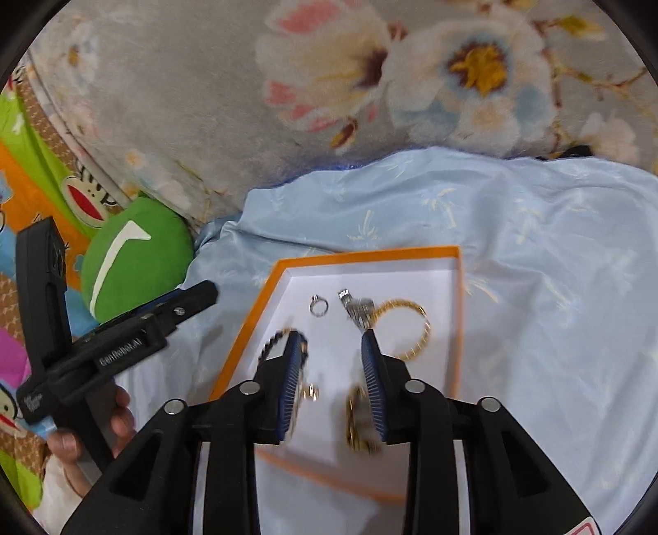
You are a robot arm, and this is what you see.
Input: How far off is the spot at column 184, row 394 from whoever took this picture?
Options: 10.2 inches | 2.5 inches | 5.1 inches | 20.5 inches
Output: 10.2 inches
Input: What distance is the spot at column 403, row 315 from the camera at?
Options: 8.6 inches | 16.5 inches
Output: 8.6 inches
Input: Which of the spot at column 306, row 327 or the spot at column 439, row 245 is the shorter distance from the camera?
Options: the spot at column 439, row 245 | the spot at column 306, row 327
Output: the spot at column 439, row 245
